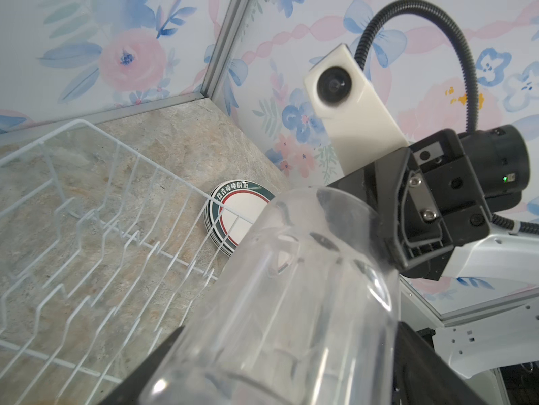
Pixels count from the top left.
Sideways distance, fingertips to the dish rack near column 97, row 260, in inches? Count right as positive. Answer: -10.1
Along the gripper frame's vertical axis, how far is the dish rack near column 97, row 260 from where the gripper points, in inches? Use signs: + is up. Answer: -4.4
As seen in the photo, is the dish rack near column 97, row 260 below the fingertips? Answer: no
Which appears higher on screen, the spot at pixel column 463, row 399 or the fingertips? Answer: the fingertips
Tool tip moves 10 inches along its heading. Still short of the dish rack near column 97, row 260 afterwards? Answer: no
